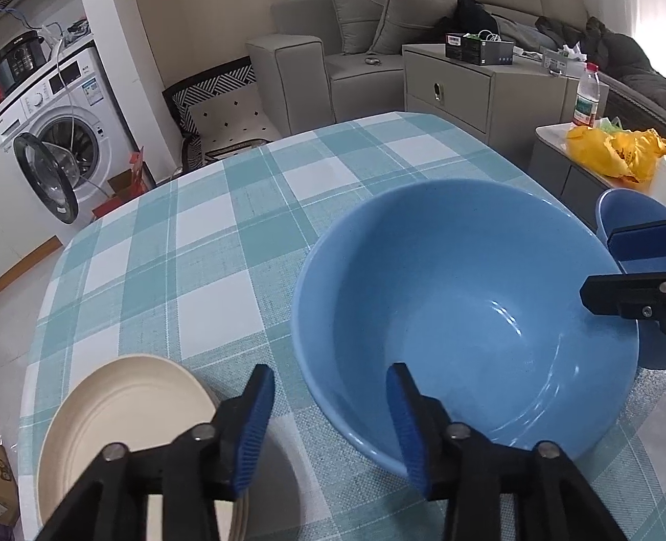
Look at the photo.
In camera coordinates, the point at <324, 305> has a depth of 153 millimeters.
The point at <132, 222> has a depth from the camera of 391 millimeters.
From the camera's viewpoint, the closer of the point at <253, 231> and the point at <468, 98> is the point at <253, 231>.
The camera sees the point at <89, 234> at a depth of 400 millimeters.
